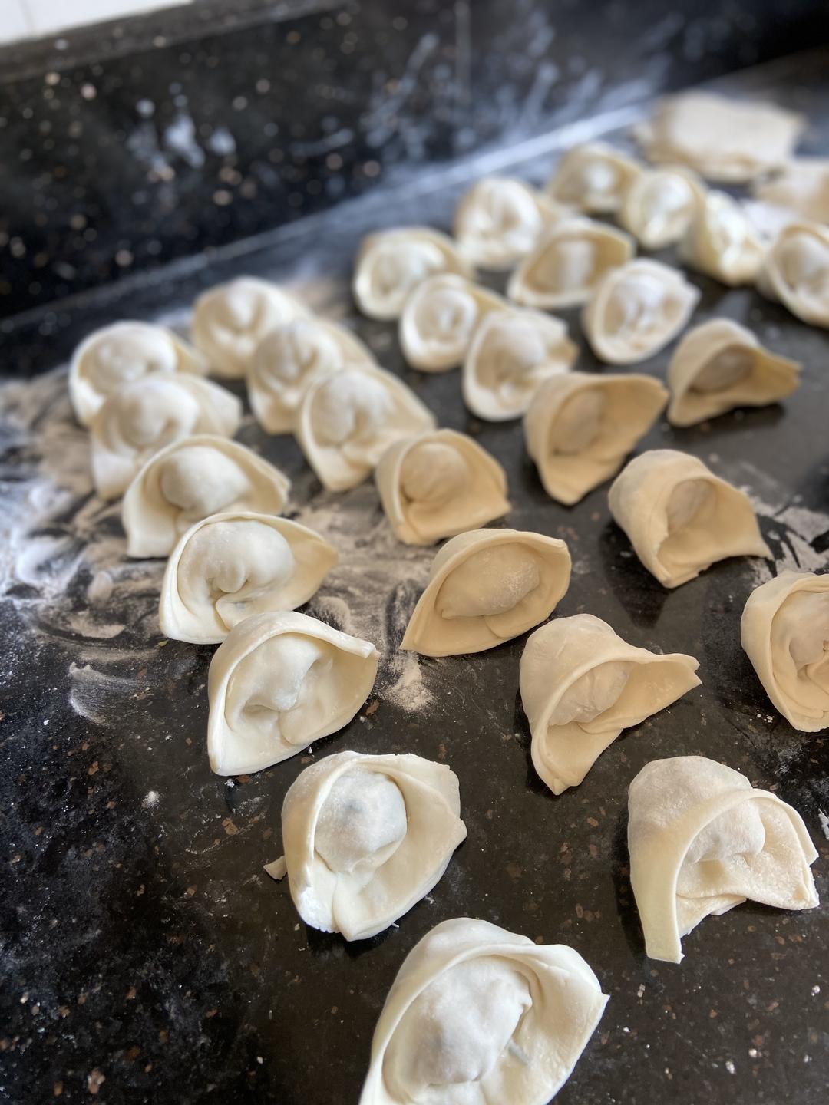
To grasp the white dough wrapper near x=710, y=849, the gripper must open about 5.1 cm.
